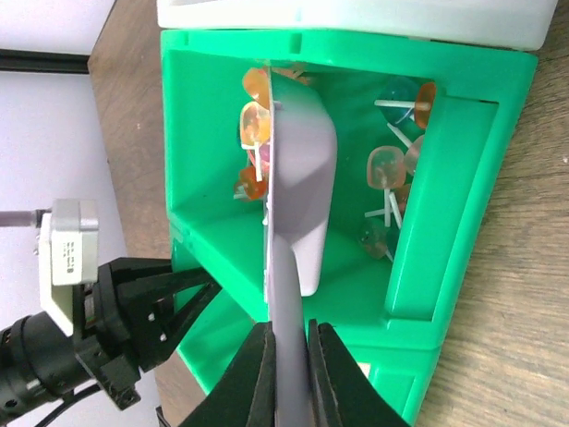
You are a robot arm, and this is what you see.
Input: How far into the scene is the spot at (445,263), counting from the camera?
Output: 13.9 cm.
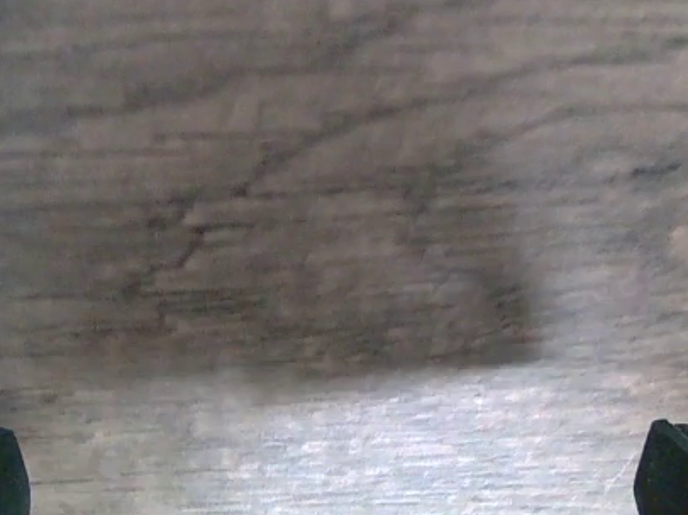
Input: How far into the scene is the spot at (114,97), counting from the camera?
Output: 9.2 cm.
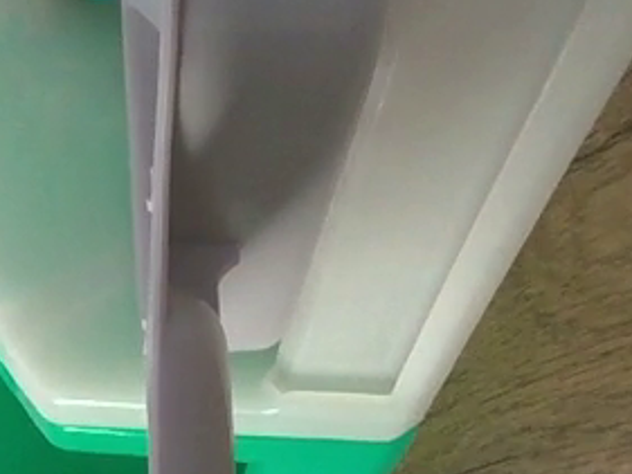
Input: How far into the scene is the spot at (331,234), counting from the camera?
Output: 11.6 cm.
